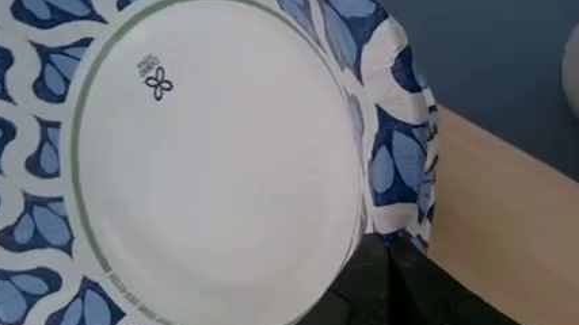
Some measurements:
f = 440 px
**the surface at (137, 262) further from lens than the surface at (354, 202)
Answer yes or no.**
Yes

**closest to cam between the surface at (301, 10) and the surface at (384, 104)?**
The surface at (384, 104)

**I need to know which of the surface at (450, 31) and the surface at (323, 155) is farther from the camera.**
The surface at (450, 31)

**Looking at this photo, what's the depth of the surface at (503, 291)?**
20.2 cm

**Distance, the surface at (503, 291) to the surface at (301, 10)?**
16.2 cm

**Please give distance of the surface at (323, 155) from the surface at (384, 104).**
3.9 cm

